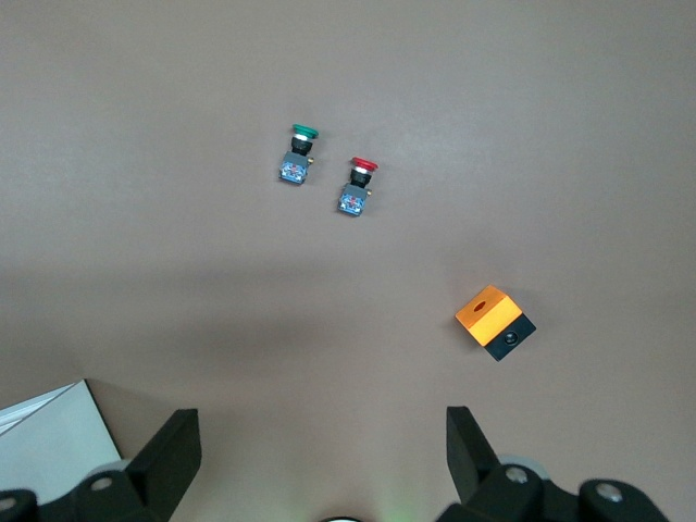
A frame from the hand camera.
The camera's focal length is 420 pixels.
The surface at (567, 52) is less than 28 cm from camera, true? no
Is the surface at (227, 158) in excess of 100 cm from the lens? no
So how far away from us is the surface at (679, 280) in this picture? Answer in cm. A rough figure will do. about 64 cm
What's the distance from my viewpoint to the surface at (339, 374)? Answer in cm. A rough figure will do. about 66 cm
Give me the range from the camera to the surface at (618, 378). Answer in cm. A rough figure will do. about 67 cm
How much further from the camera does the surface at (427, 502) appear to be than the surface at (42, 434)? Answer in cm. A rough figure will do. about 16 cm
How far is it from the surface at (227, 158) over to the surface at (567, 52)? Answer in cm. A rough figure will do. about 51 cm
